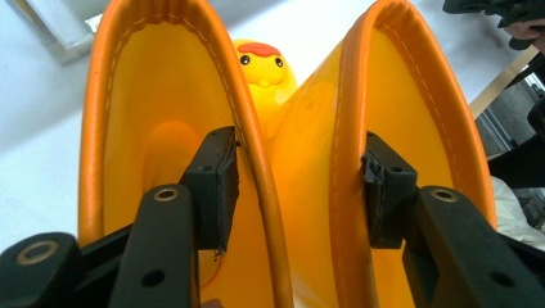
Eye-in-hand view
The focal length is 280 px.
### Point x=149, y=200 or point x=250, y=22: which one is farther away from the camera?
point x=250, y=22

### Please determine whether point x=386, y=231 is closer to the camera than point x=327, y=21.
yes

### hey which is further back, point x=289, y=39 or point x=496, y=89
point x=496, y=89

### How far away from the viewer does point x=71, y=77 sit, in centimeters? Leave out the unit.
23.3

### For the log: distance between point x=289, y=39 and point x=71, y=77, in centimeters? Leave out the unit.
20.9

